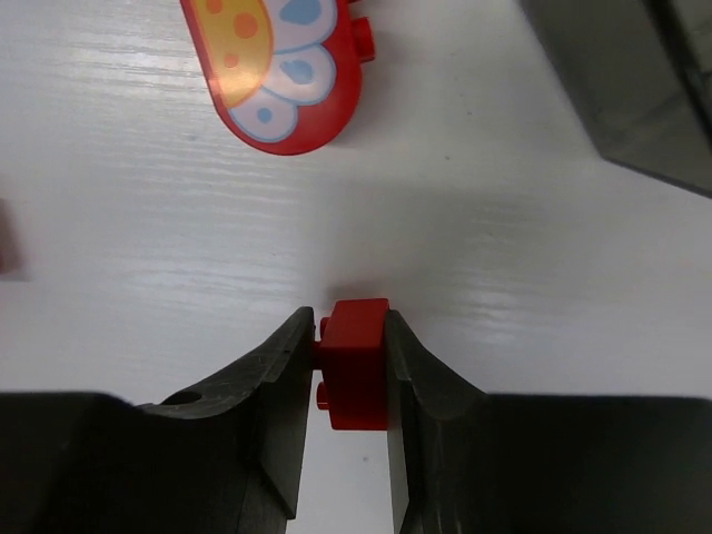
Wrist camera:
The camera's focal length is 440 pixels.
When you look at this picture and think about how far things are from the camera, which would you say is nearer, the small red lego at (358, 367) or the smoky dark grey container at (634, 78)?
smoky dark grey container
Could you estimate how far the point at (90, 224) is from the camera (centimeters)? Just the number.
15.3
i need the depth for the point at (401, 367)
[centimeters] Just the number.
9.3
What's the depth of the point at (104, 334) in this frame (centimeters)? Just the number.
17.0
